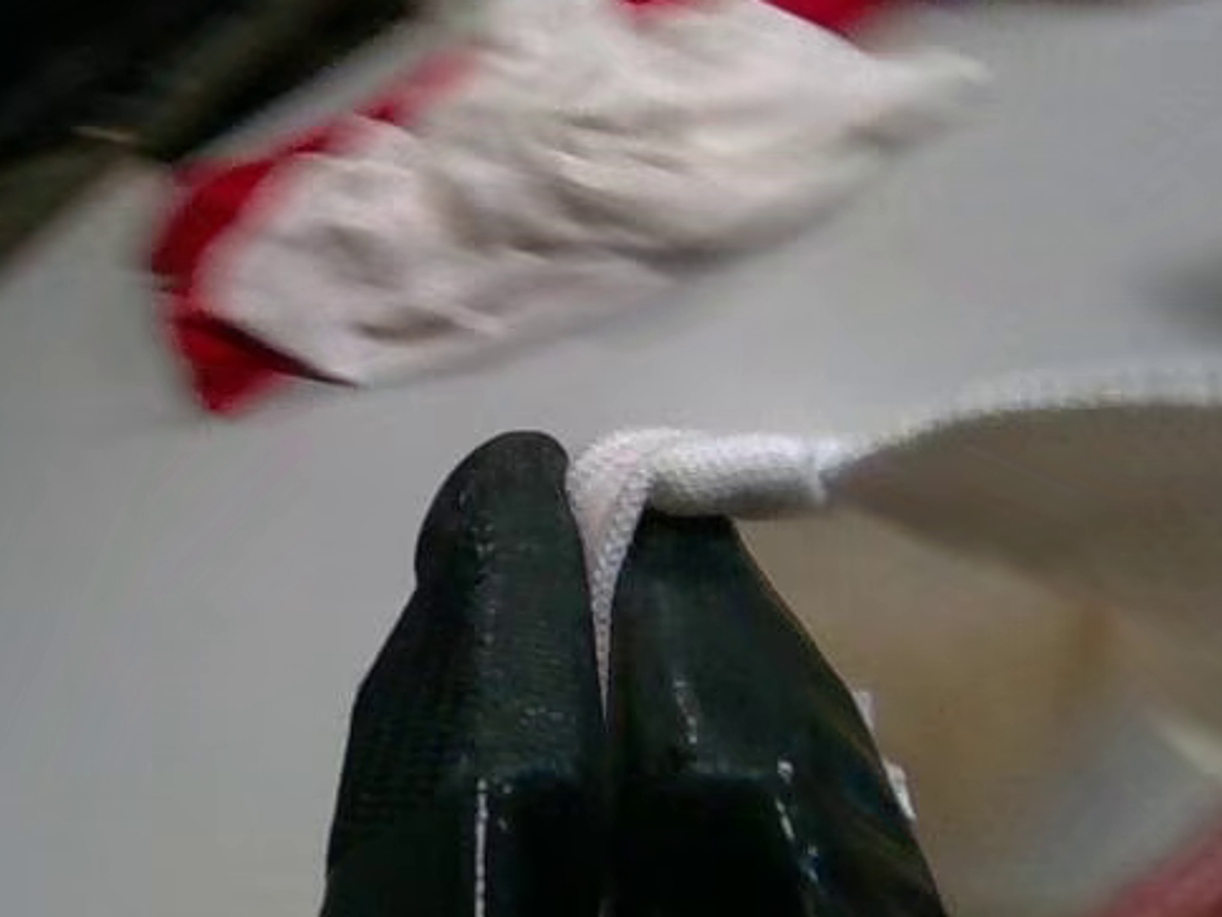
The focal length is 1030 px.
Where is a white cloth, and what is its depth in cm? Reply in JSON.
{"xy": [617, 145], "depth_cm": 41.2}
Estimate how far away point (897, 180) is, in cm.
40.8
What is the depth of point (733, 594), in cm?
6.8
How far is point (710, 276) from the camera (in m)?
0.40
